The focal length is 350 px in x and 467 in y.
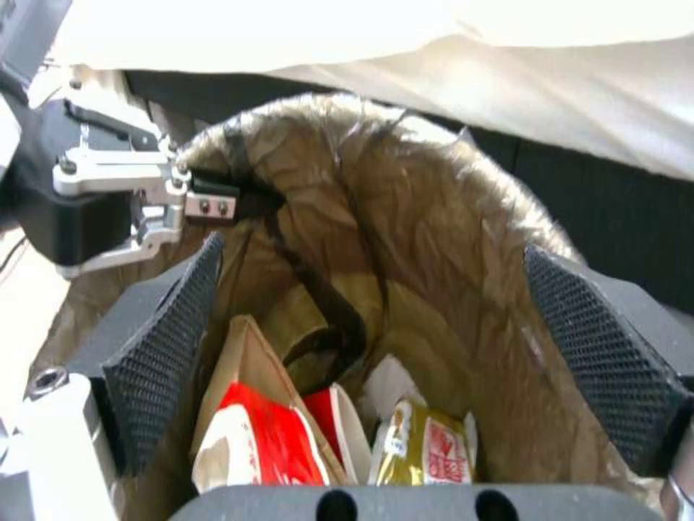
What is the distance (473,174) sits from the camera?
0.133 m

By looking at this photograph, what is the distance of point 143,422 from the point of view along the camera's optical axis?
0.255ft

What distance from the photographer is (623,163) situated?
0.389m

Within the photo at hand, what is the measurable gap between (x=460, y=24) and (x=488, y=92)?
70 millimetres

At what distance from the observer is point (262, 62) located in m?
0.535

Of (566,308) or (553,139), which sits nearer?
(566,308)

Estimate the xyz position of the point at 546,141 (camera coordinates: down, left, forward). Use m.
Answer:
(-0.106, -0.234, 0.416)

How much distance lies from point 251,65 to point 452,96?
0.313m

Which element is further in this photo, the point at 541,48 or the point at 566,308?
the point at 541,48

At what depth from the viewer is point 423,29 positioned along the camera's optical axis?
36.9 cm

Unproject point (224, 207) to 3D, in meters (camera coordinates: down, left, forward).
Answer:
(-0.022, 0.068, 0.193)

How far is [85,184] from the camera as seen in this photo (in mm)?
144

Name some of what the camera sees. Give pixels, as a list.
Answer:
- crumpled red-and-white paper cup (264,446)

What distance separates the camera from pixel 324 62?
47.9 cm

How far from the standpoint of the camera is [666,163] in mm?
364

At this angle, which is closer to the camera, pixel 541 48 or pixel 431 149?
pixel 431 149

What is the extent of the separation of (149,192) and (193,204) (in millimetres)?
21
